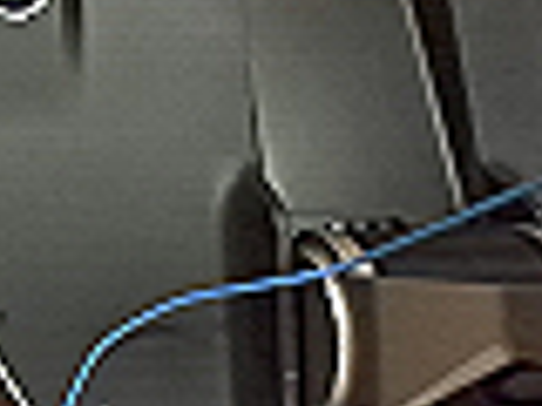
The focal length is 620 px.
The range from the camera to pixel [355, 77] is 54.7 cm.
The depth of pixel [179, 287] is 41.0 cm.
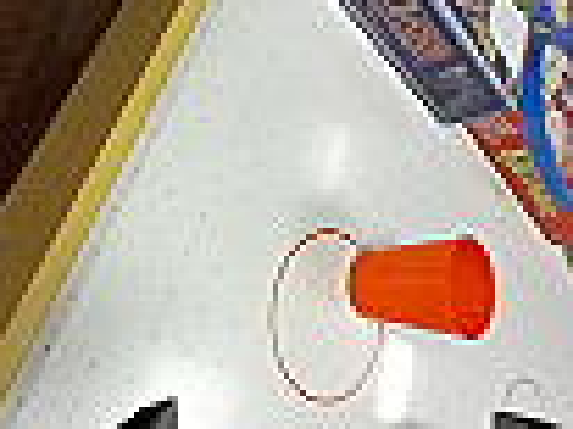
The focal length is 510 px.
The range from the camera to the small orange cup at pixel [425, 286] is 34.3 cm.
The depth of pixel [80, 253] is 25.0 cm.
